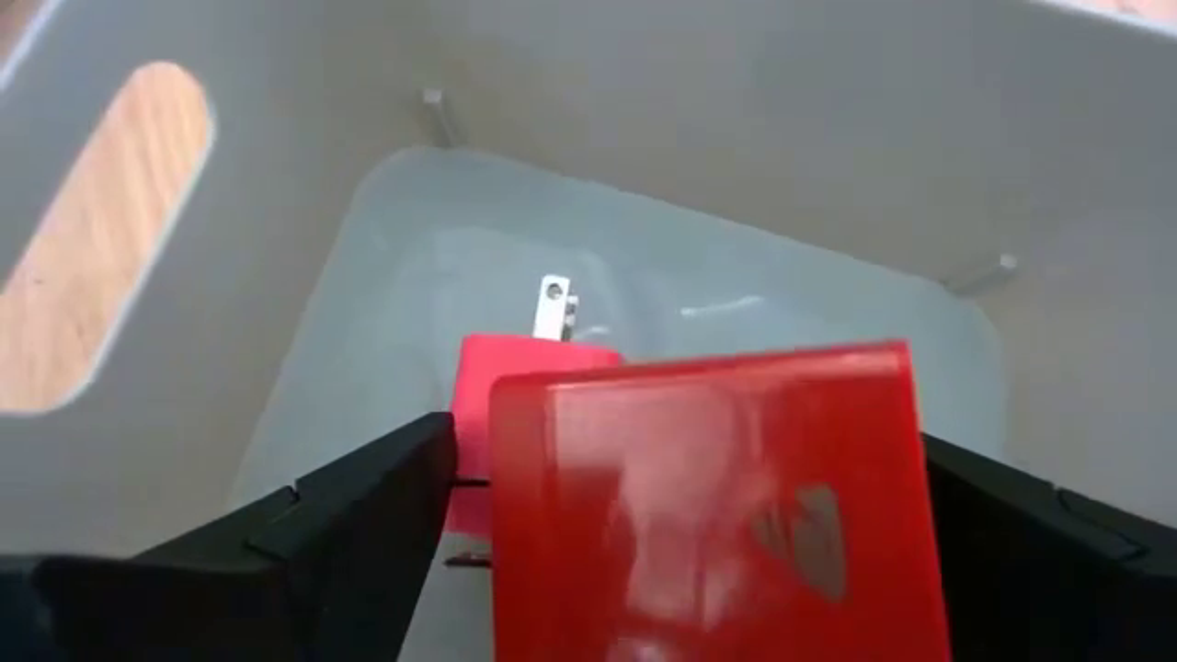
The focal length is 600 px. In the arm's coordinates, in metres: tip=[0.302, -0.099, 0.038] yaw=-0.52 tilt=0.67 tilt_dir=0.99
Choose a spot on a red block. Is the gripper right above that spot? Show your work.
Red block: at (712, 508)
Spot straight below the gripper: (648, 436)
Error right in the image ≈ 0.002 m
Error up in the image ≈ -0.014 m
Image right, in the arm's axes = (cos(yaw), sin(yaw)) = (cos(-0.52), sin(-0.52)) = (0.868, -0.497)
Image up, in the arm's axes = (-sin(yaw), cos(yaw)) = (0.497, 0.868)
Move = error right * image right + error up * image up = 0.002 * (0.868, -0.497) + (-0.014) * (0.497, 0.868) = (-0.005, -0.013) m
Target = tip + move = (0.302, -0.099) + (-0.005, -0.013) = (0.297, -0.112) m
Length of the move = sqrt((-0.005)^2 + (-0.013)^2) = 0.014 m
Lined up (within 0.02 m)? 0.014 < 0.02, so yes
